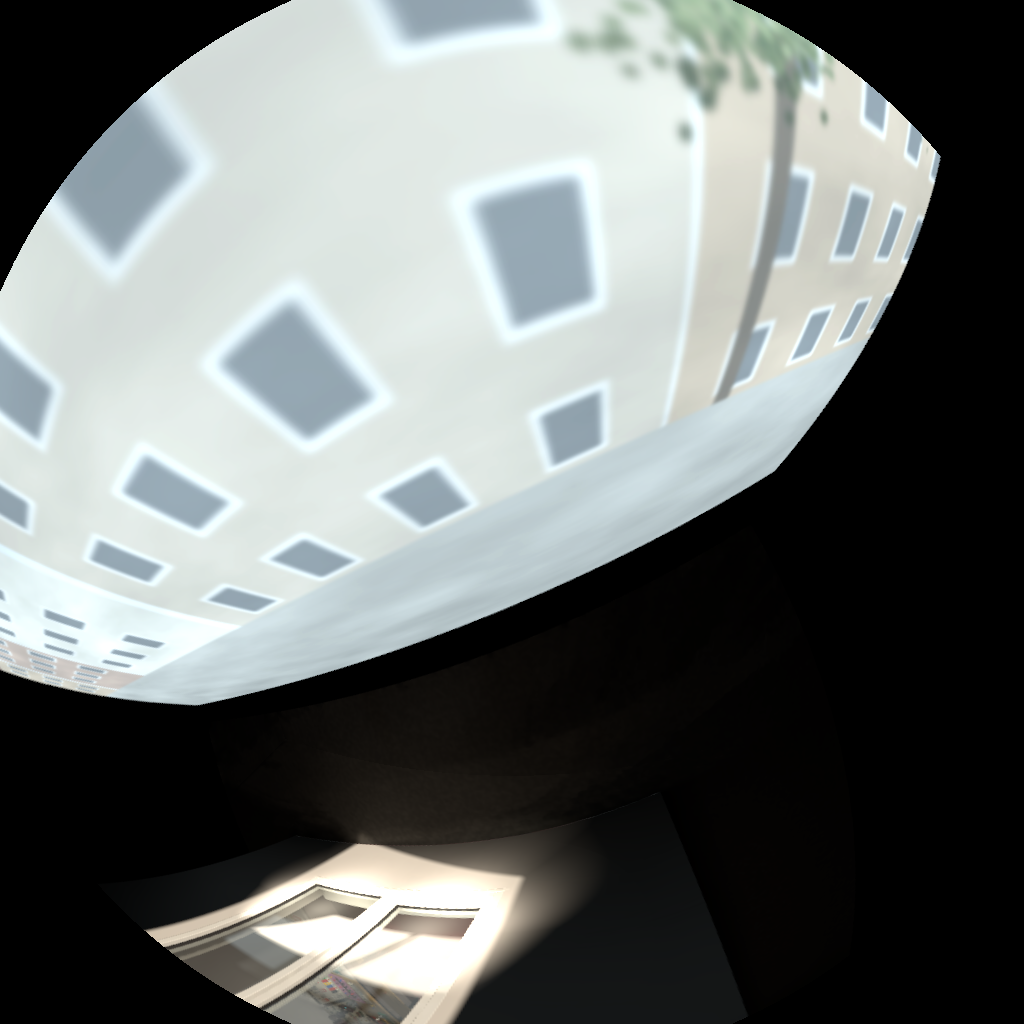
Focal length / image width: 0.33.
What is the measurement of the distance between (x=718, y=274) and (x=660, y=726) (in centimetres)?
220.5

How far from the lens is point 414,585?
49.09 inches

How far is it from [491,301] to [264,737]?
12.825 ft

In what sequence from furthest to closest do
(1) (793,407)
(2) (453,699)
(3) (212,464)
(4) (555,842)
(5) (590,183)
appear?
1. (2) (453,699)
2. (4) (555,842)
3. (1) (793,407)
4. (3) (212,464)
5. (5) (590,183)

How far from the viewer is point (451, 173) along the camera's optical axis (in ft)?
0.76

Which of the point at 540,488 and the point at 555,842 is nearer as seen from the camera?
the point at 540,488

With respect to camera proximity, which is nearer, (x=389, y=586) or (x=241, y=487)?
(x=241, y=487)

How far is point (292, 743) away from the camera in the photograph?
81.81 inches

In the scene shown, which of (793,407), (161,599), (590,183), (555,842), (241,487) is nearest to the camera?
(590,183)

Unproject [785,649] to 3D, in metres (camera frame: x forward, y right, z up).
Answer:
(1.573, 1.812, -0.911)

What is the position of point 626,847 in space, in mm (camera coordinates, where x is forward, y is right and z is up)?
(1007, 574, -1682)

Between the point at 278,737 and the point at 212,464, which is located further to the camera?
the point at 278,737

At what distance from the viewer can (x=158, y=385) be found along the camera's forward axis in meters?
0.26

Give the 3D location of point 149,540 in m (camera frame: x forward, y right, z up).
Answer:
(0.446, -0.836, -0.066)

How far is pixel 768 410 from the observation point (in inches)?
42.08

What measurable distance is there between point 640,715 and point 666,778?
507mm

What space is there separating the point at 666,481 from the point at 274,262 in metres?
1.40

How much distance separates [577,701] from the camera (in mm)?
1831

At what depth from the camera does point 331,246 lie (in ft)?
0.84

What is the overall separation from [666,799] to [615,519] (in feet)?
6.13

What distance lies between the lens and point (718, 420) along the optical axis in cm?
98.3

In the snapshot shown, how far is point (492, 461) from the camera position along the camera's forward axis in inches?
29.55

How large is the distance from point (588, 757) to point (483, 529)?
170.1 centimetres
